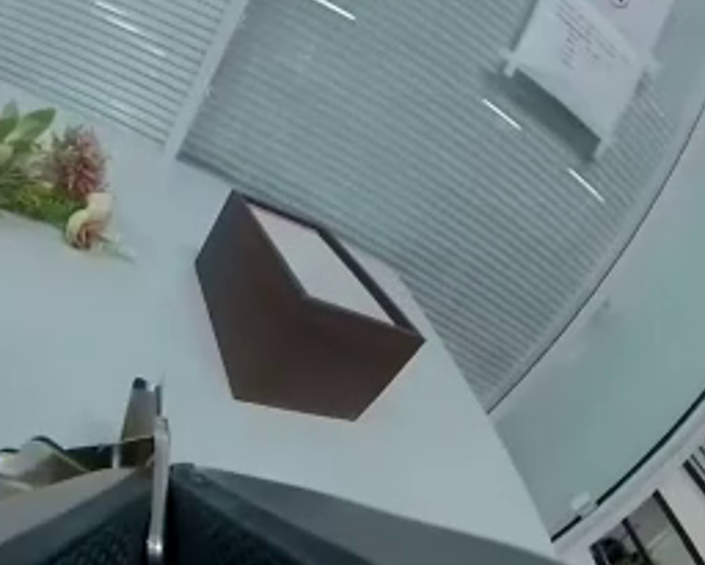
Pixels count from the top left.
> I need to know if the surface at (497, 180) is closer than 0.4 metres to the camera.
No.
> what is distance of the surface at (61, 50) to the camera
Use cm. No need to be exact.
64 centimetres.
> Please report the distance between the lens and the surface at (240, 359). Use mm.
308 millimetres.
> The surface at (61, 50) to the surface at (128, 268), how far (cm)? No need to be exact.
67 centimetres.
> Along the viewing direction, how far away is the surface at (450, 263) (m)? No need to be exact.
1.06 metres.
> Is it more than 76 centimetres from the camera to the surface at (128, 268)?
No.
